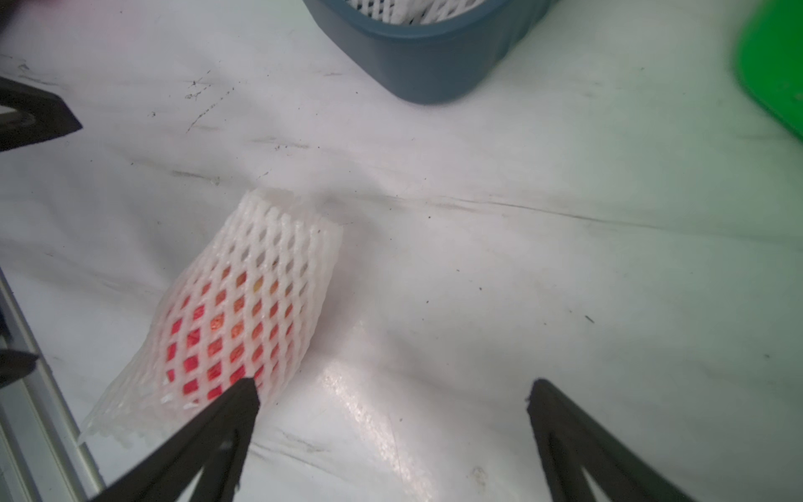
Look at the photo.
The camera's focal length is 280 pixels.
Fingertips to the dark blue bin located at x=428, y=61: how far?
13.6cm
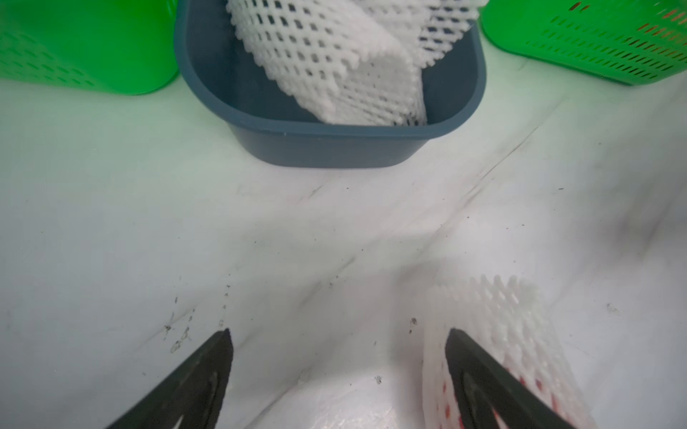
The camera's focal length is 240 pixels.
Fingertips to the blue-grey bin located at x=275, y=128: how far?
8.9cm
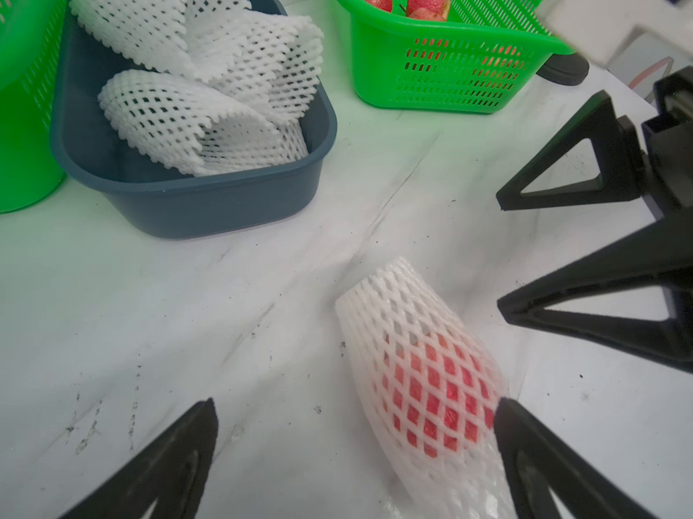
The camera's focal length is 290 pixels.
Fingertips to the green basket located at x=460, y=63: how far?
30.4cm
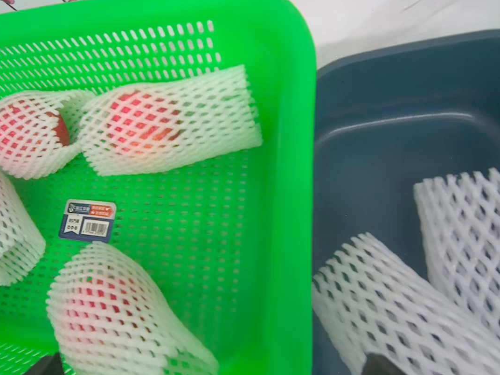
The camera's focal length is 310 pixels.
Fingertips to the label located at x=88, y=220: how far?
21.9cm
